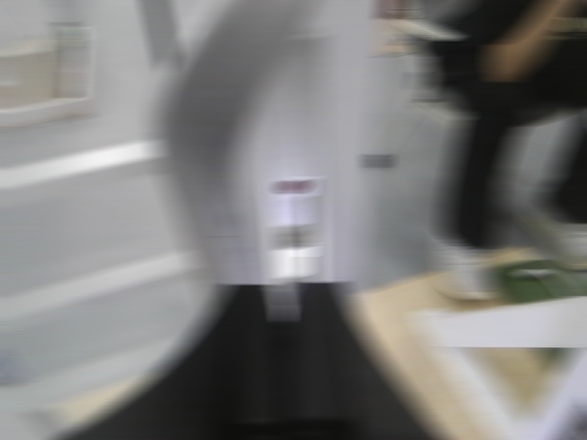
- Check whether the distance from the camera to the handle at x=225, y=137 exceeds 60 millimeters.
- yes
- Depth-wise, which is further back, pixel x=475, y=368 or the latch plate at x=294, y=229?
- pixel x=475, y=368
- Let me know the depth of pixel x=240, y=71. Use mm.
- 106 millimeters
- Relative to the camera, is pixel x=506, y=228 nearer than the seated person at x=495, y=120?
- no
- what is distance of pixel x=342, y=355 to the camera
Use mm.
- 86 millimeters
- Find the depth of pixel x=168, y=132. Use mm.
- 110 millimeters
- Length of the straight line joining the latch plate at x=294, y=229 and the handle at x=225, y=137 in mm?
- 109 millimeters
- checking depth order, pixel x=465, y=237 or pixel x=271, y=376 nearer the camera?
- pixel x=271, y=376
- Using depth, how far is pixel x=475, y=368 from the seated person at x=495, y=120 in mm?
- 615 millimeters
